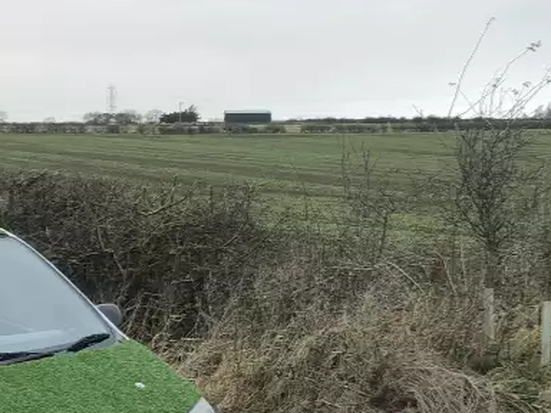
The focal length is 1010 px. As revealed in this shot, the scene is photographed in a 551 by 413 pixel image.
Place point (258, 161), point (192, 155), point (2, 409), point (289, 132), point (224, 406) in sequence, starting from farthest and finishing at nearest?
1. point (289, 132)
2. point (192, 155)
3. point (258, 161)
4. point (224, 406)
5. point (2, 409)

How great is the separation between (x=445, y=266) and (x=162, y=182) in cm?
313

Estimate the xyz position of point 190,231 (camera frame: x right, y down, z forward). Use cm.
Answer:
(-85, 25, 1008)

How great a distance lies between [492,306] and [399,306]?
0.75m

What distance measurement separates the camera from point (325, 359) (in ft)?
24.2

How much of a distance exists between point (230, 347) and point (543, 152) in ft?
12.8

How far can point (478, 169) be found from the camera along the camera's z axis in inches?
366

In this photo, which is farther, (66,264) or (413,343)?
(66,264)

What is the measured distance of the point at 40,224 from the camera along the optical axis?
1090 centimetres

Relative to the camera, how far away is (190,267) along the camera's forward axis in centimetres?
1010

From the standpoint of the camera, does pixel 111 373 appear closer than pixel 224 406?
Yes

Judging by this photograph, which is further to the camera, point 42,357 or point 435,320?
point 435,320

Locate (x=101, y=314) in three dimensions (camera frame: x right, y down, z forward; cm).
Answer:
(-89, 55, 519)

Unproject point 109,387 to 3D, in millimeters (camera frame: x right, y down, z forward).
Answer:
(-699, 761, 4306)

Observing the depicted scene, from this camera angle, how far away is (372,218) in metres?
10.2

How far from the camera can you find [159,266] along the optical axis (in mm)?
10199

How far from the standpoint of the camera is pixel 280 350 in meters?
7.52

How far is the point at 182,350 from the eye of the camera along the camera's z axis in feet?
29.4

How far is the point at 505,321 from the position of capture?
8.62 m

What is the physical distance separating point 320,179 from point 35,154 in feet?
75.5

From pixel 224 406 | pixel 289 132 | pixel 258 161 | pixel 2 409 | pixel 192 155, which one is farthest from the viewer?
pixel 289 132

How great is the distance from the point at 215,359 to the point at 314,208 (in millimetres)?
3142

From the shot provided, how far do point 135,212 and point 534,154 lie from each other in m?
3.93
